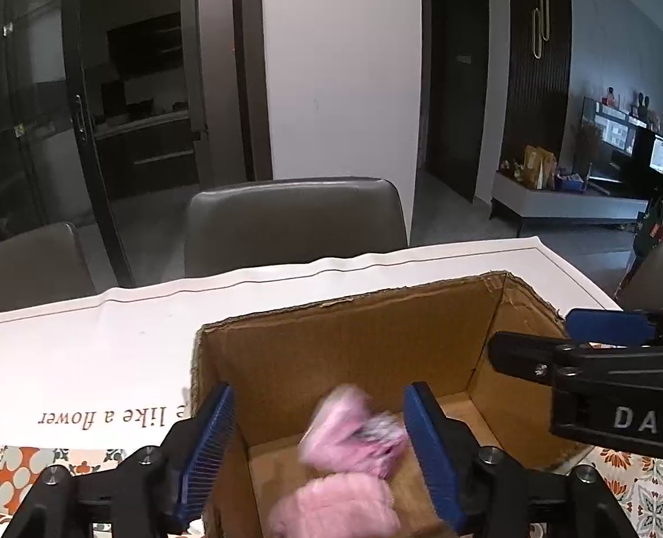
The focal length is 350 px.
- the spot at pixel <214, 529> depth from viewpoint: 10cm
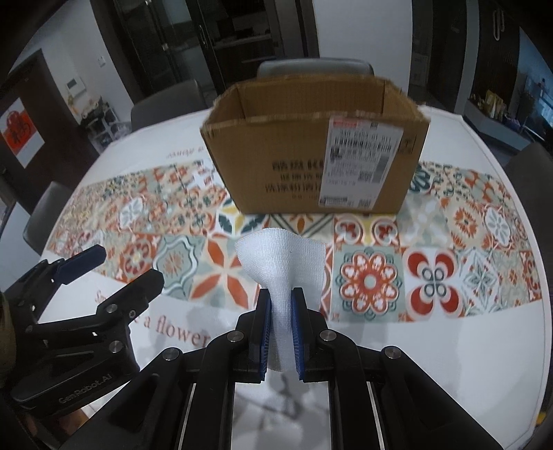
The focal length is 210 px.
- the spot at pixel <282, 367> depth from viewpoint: 12cm
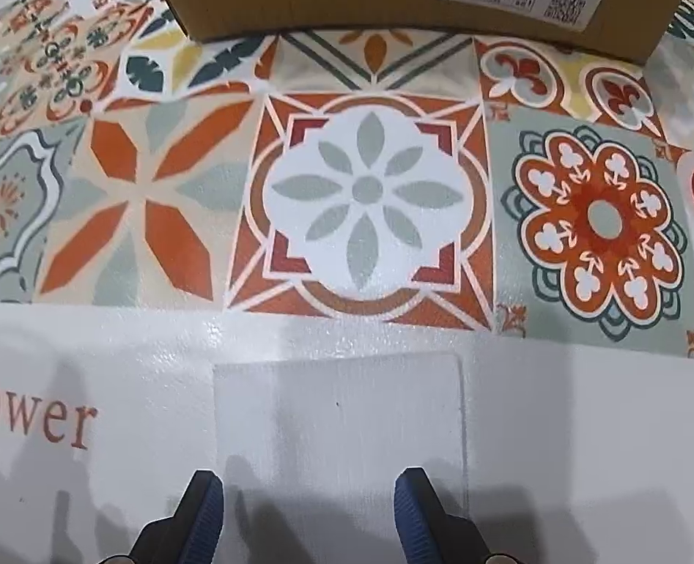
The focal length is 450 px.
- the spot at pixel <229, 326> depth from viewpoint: 15cm
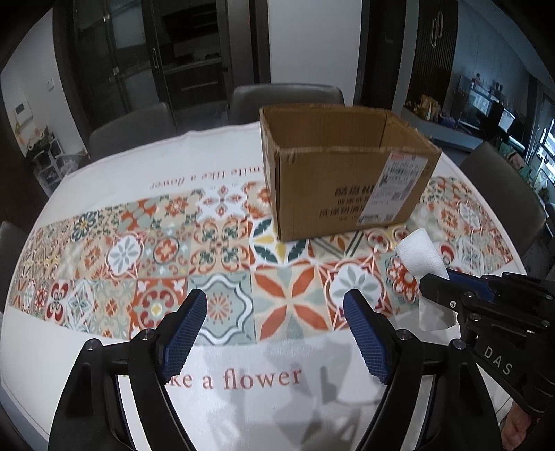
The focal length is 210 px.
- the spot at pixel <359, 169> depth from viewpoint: 22cm
